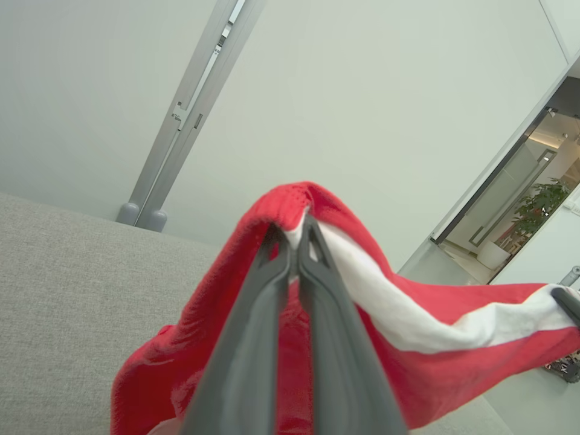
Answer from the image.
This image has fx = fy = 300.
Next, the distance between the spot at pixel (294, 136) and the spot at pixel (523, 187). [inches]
About 182.1 in apart.
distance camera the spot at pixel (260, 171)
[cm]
Roughly 75.6 cm.
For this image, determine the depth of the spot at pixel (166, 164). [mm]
Around 666 mm.
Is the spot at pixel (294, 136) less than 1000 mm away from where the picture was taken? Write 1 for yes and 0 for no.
1
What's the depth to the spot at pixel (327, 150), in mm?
It's about 796 mm away.
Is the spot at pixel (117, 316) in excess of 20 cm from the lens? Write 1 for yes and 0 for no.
1
